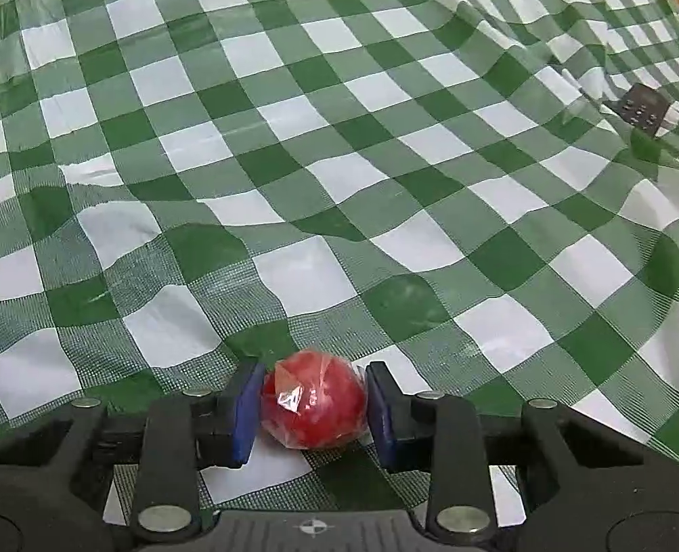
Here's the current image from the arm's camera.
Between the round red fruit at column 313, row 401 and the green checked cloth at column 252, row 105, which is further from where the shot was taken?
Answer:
green checked cloth
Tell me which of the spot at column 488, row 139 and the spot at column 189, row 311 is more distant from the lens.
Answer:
spot at column 488, row 139
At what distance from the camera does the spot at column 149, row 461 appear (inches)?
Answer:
2.8
